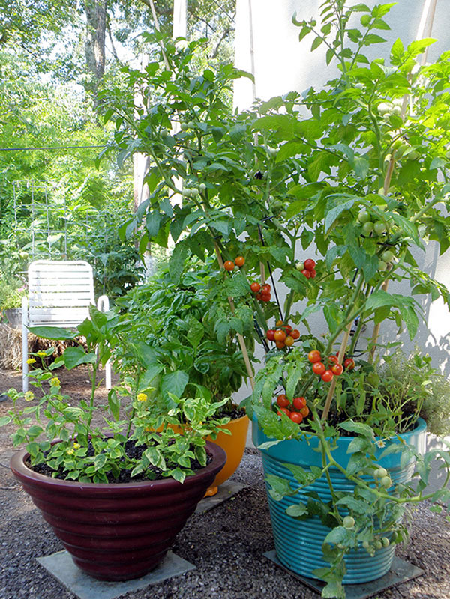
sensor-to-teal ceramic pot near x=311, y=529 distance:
2.01 m
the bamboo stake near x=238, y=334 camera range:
2.26 m
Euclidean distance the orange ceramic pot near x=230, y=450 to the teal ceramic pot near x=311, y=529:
0.58 m
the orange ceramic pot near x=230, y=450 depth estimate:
2.54 m
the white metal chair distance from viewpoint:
4.60 m
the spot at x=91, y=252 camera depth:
5.71 m
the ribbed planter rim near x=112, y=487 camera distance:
1.86 m
